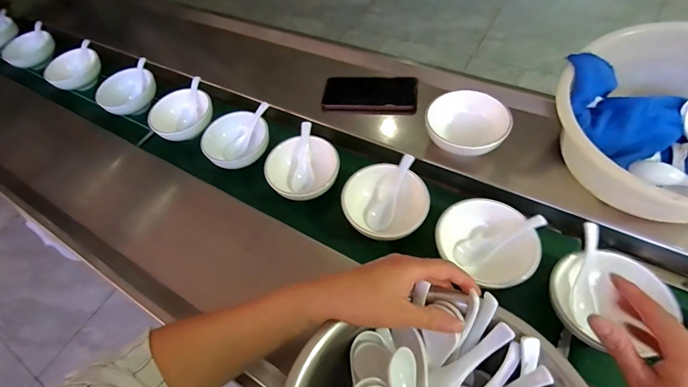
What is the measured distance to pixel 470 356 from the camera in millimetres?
330

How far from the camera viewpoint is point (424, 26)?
2163 mm

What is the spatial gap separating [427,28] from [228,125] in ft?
6.228

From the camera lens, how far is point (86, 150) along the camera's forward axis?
1.148 metres

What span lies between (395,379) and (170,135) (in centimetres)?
54.9

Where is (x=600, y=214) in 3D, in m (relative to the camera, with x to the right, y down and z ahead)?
(0.340, 0.028, 0.494)

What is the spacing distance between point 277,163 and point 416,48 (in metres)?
1.790

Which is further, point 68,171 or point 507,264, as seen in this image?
point 68,171

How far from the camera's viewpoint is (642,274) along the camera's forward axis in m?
0.418

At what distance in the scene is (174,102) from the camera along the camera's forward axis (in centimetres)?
67.4

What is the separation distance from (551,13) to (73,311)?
9.566 feet

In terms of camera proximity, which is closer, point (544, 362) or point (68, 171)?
point (544, 362)

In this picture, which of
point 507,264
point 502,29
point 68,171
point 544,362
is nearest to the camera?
point 544,362

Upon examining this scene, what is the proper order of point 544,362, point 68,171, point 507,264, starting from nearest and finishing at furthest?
point 544,362 < point 507,264 < point 68,171

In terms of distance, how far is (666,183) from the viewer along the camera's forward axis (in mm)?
468

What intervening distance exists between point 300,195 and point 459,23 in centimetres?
206.1

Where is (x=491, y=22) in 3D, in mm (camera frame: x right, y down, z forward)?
(863, -1016, 2137)

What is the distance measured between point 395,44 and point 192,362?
2105mm

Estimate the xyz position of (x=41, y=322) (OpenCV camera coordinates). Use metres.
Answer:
(-1.293, 0.550, 1.429)

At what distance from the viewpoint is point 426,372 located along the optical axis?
1.093 feet

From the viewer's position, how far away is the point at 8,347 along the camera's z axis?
4.608 ft

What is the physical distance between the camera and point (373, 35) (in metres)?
2.132
